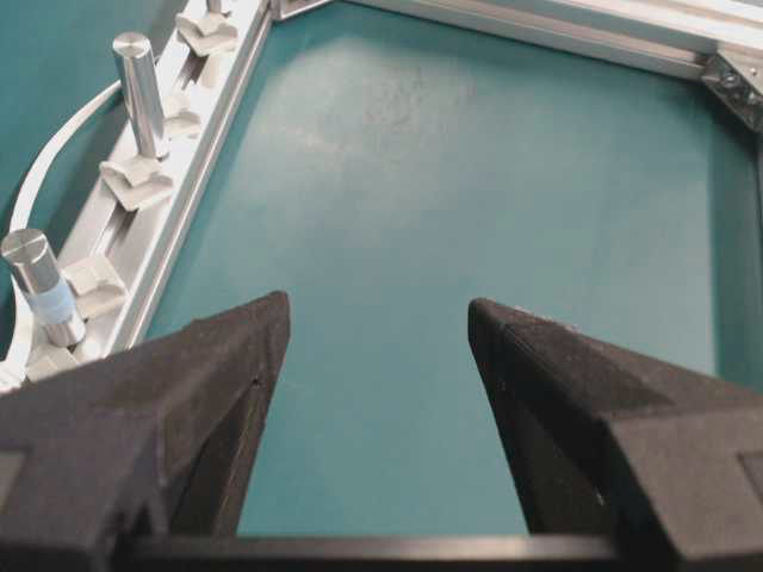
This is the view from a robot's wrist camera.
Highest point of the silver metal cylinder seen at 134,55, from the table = 8 cm.
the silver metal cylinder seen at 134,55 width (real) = 1 cm.
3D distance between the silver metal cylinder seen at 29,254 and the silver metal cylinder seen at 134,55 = 8 cm.
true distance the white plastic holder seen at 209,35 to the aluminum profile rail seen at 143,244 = 10 cm.
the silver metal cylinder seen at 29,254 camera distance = 20 cm.
